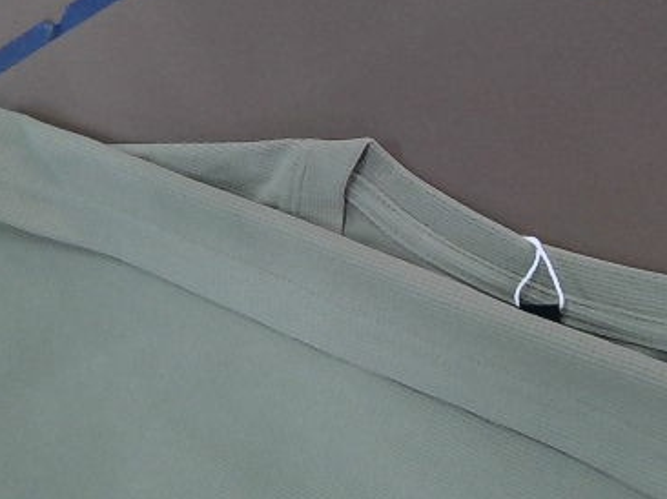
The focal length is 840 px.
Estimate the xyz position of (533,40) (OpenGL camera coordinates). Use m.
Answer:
(0.072, 0.076, -0.296)

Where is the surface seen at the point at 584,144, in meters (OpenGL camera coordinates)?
(0.090, 0.037, -0.295)

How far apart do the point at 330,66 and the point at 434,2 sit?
1.88 inches

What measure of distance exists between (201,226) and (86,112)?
73 millimetres

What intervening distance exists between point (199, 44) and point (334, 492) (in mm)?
189

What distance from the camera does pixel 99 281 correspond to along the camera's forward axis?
37.2cm

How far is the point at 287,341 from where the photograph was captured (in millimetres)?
346

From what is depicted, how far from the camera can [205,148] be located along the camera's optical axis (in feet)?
1.148

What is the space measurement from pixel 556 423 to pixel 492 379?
0.027 m

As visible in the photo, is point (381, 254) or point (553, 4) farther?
point (381, 254)

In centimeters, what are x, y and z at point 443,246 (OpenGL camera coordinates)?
(4.2, 0.1, -31.9)

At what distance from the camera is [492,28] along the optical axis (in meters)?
0.301

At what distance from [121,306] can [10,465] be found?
0.097 m

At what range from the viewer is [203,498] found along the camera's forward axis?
0.367 m

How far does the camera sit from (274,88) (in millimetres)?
336

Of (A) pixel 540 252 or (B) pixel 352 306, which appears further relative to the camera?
(B) pixel 352 306

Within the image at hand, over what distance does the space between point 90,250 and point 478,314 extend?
17.1cm

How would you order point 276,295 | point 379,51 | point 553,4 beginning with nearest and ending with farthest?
point 553,4 < point 379,51 < point 276,295

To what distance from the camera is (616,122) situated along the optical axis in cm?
29.0

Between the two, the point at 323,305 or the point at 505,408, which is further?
the point at 323,305

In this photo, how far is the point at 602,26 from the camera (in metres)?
0.287

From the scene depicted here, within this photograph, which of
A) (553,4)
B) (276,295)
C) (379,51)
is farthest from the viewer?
(276,295)

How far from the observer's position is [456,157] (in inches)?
12.32
